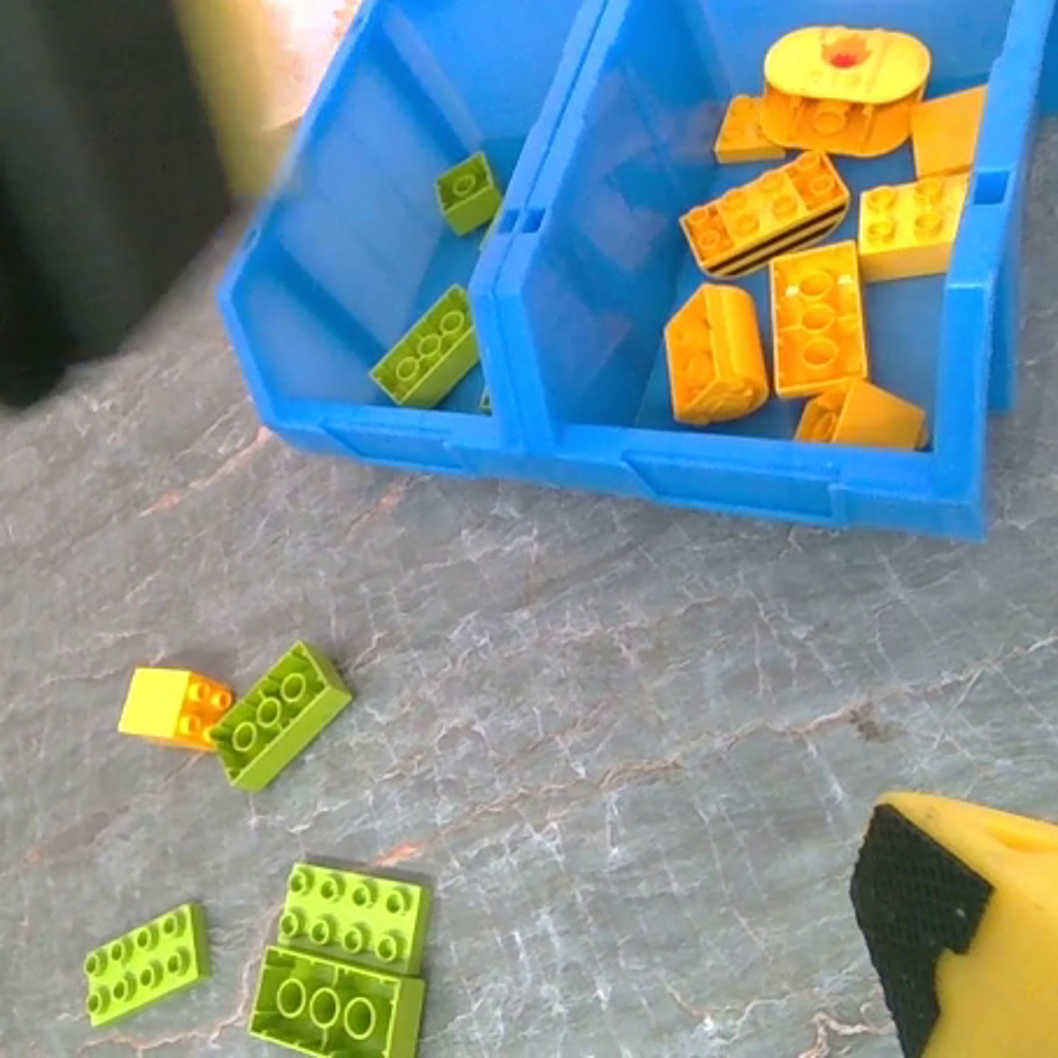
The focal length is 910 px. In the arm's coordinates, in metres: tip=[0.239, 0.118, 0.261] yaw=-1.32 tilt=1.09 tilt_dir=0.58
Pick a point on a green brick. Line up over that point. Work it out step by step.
Green brick: pixel (280, 711)
Spot straight below the gripper: (844, 963)
Offset right in the picture ≈ -0.207 m
Offset up in the picture ≈ 0.108 m
Picture right, in the arm's axes = (cos(yaw), sin(yaw)) = (cos(-1.32), sin(-1.32)) = (0.248, -0.969)
Picture up, in the arm's axes = (-sin(yaw), cos(yaw)) = (0.969, 0.248)
Move = offset right × picture right + offset up × picture up = -0.207 × (0.248, -0.969) + 0.108 × (0.969, 0.248) = (0.053, 0.227) m
New position = tip + move = (0.239, 0.118) + (0.053, 0.227) = (0.292, 0.345) m
Distance to move = √(0.053² + 0.227²) = 0.233 m
Lined up to begin with (within 0.02 m)? 0.233 ≥ 0.02, so no
